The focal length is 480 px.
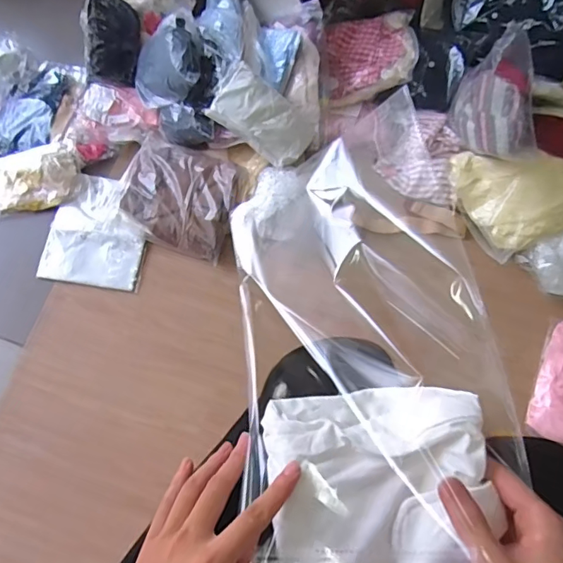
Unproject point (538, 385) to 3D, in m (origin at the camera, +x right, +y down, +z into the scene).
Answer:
(0.518, 0.211, 0.970)

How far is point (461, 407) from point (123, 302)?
830 millimetres

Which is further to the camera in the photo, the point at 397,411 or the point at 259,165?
the point at 259,165

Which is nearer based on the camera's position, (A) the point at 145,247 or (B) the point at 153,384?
(B) the point at 153,384

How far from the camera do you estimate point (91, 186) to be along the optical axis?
1.116 meters

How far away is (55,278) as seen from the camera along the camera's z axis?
1.069 m

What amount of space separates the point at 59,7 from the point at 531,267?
1476 millimetres

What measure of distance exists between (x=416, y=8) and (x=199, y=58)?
0.531 metres

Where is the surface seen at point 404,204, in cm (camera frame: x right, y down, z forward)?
(28.2, -17.6, 110.5)

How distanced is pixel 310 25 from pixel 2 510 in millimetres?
1152

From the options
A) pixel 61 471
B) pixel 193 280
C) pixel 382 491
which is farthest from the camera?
pixel 193 280

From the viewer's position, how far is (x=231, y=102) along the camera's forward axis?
102.6 cm

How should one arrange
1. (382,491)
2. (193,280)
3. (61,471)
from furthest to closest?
1. (193,280)
2. (61,471)
3. (382,491)

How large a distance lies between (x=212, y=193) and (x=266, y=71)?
0.993ft

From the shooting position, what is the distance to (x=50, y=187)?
1.110m

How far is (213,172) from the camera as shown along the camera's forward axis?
1.053 m

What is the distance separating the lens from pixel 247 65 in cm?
104.0

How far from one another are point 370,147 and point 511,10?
0.439m

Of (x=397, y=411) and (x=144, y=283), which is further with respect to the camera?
(x=144, y=283)

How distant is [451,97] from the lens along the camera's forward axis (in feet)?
3.590

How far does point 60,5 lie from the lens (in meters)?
1.425

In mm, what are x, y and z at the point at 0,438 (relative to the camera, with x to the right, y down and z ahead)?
(-531, 297, 912)

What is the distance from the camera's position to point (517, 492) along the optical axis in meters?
0.329
